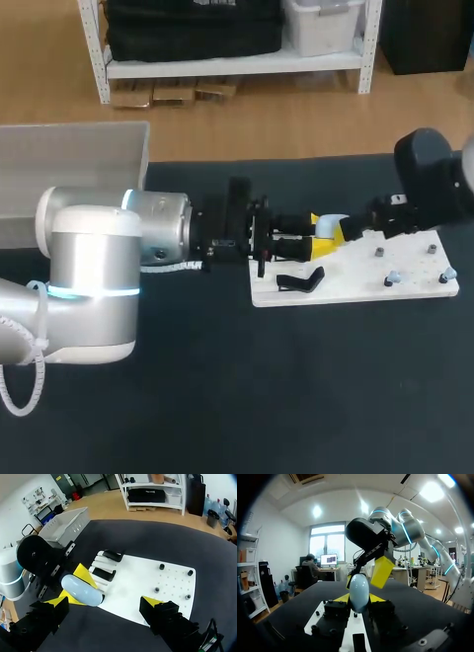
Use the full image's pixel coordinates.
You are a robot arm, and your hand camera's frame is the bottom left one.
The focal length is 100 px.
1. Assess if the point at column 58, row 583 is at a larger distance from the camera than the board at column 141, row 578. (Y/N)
N
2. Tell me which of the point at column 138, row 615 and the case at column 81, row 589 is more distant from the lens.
point at column 138, row 615
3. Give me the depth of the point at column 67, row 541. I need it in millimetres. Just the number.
375
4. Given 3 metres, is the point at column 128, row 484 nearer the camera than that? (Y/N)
Y
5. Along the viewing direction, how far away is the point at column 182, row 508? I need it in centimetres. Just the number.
129.1
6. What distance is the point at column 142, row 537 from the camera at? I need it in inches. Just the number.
12.2
